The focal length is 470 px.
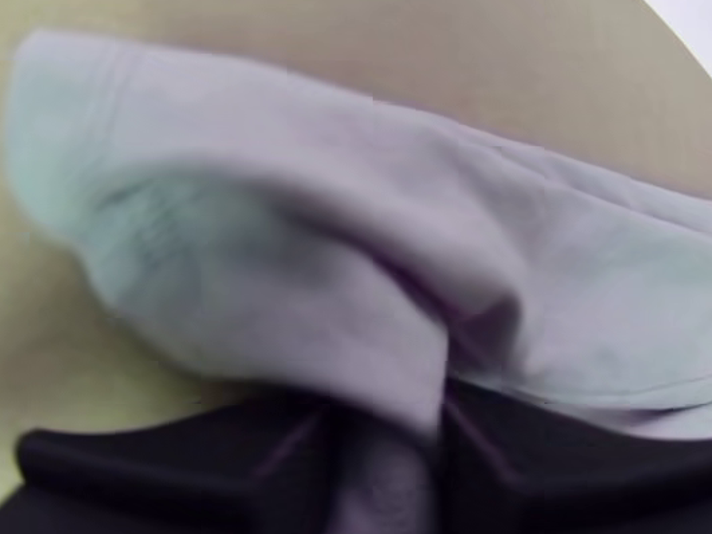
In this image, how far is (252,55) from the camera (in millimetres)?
110

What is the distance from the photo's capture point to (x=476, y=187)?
13.7 cm

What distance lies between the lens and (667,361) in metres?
0.175

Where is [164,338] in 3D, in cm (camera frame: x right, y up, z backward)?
(-4.2, -1.6, -9.5)

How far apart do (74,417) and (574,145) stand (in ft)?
0.652

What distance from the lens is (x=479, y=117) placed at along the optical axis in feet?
0.488

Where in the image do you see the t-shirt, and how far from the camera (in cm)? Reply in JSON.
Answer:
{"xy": [632, 278], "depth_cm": 17.0}

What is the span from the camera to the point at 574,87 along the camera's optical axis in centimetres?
18.5

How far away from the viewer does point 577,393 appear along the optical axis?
15.2cm

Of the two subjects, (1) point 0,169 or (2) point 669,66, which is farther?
(2) point 669,66

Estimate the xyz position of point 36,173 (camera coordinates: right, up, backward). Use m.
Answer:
(-0.070, 0.020, -0.083)

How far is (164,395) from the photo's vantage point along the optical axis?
3.72 inches

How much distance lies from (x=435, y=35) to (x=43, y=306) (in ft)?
0.463

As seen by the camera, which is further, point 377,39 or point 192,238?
point 377,39

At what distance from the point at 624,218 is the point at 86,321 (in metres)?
0.188

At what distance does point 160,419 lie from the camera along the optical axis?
0.304 feet

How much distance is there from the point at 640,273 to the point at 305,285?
5.96 inches

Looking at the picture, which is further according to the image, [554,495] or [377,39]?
[377,39]
